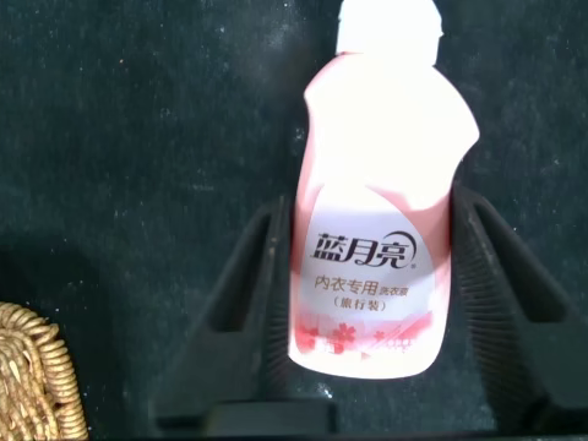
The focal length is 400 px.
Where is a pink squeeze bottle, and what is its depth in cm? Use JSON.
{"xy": [391, 124], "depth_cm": 10.3}
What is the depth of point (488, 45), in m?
0.127
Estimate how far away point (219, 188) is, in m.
0.143
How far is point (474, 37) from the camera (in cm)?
12.7
